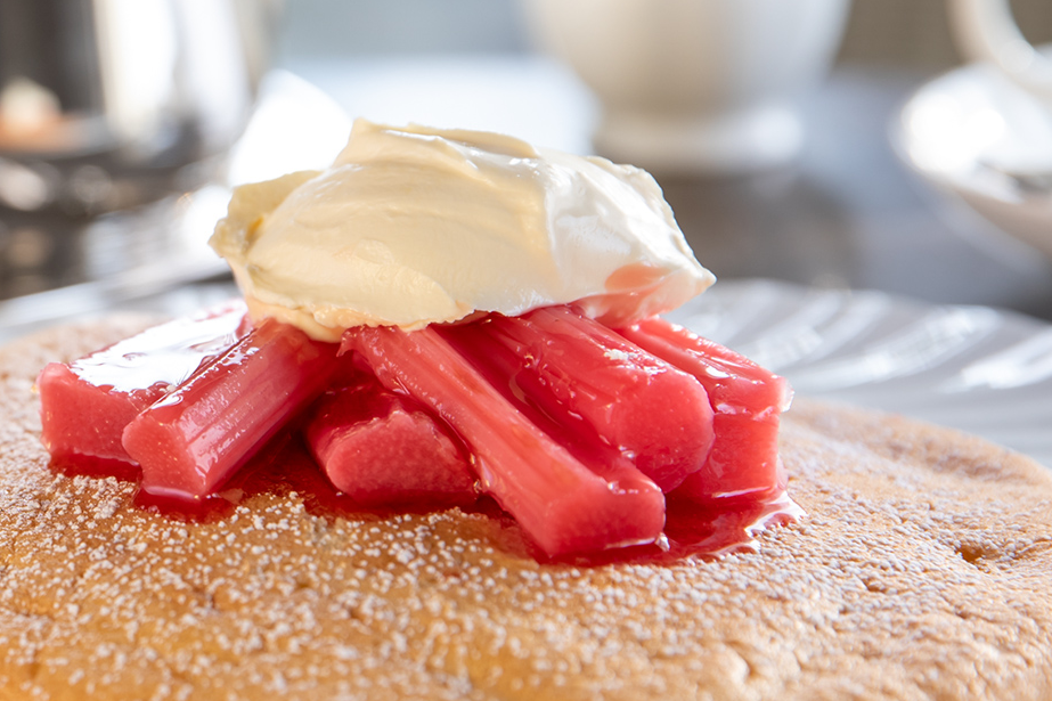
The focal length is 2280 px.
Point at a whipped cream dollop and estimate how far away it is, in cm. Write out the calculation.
Pixel: (454, 235)
Edges: (214, 235), (683, 235)
Span in the image = 683 - 214 = 469 px
Real span: about 7.1 cm
Depth = focal length * real span / span in the image = 2280 * 7.1 / 469 = 34.5 cm
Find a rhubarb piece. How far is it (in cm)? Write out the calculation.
Pixel: (513, 449)
Edges: (360, 326), (641, 543)
Span in the image = sqrt((641 - 360)^2 + (543 - 326)^2) = 355 px
Real span: about 5.1 cm
Depth = focal length * real span / span in the image = 2280 * 5.1 / 355 = 32.8 cm
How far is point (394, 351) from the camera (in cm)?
34.3
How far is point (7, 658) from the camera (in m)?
0.310
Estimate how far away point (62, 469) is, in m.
0.353
